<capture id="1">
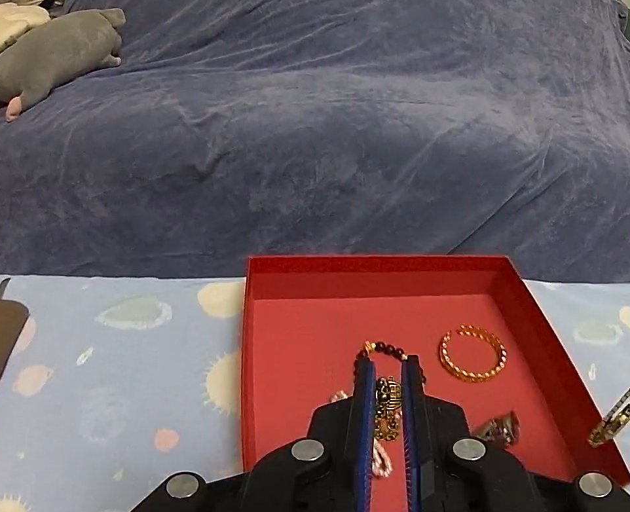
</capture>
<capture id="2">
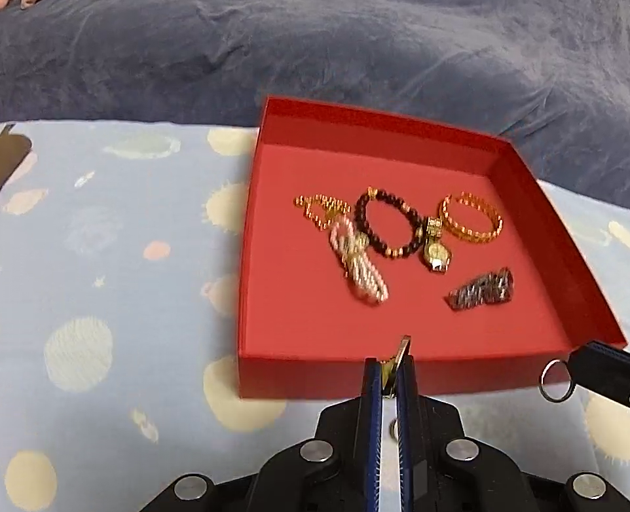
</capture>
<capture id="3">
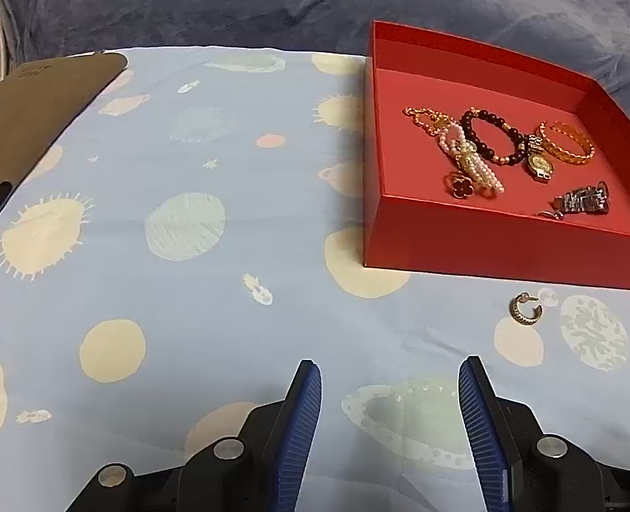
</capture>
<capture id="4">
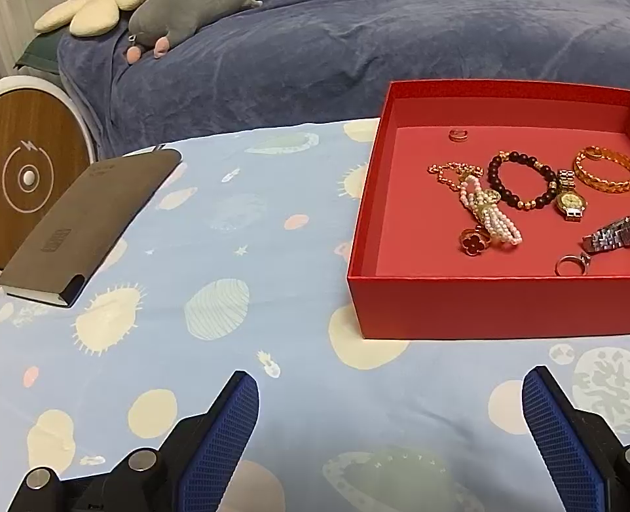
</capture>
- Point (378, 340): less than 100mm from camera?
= no
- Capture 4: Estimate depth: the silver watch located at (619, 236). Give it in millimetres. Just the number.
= 211
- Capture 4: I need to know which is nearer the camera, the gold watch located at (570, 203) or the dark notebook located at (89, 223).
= gold watch
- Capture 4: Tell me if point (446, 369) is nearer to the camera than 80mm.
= no
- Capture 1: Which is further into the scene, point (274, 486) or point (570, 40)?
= point (570, 40)
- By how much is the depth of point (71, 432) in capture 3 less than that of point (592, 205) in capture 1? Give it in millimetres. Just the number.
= 641
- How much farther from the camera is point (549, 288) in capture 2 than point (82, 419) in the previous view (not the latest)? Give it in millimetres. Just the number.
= 142
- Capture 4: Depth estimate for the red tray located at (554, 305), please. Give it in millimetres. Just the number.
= 166
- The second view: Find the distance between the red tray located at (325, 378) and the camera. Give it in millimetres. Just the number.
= 189
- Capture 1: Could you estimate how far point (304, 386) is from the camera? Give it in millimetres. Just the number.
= 294
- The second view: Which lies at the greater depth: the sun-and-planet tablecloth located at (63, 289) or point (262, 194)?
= point (262, 194)
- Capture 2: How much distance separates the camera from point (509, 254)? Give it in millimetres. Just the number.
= 316
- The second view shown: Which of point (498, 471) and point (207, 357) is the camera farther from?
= point (207, 357)
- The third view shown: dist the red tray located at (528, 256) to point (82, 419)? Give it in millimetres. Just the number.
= 230
